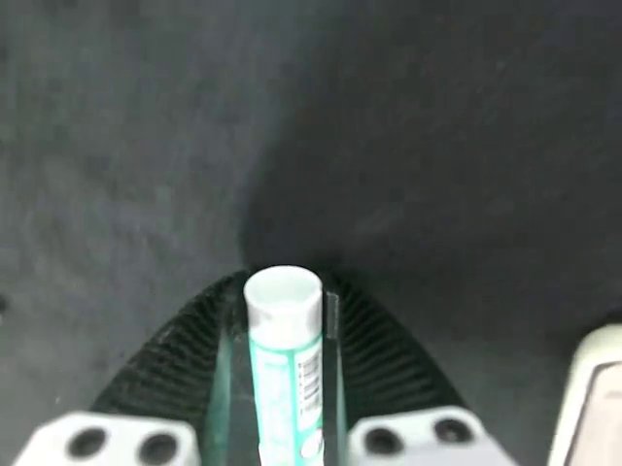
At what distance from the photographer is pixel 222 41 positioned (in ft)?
0.269

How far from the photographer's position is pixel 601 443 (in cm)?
12.9

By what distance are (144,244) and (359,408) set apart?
69 millimetres

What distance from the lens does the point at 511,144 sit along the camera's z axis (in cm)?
8.8

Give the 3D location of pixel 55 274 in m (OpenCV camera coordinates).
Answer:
(-0.074, 0.013, 0.131)

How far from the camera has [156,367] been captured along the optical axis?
0.304 ft

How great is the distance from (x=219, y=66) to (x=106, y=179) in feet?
0.138

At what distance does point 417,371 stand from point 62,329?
0.393ft

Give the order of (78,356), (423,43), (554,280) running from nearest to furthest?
(423,43)
(554,280)
(78,356)

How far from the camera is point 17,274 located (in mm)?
134

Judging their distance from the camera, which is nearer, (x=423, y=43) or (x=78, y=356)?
(x=423, y=43)

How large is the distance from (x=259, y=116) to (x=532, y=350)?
0.320 ft

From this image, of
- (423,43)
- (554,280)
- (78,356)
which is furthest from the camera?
(78,356)

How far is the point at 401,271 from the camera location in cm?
11.2

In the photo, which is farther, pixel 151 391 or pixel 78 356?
pixel 78 356

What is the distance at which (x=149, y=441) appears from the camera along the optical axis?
7.4cm

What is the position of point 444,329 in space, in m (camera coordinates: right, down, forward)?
(0.039, 0.028, 0.123)

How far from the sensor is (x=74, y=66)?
0.089m

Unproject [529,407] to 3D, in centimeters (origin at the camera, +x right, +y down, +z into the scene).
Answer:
(7.0, 5.6, 13.8)

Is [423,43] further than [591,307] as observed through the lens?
No

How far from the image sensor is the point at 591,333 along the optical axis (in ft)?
0.381

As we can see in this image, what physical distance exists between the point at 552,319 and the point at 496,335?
15mm

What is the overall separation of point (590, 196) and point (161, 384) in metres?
0.096
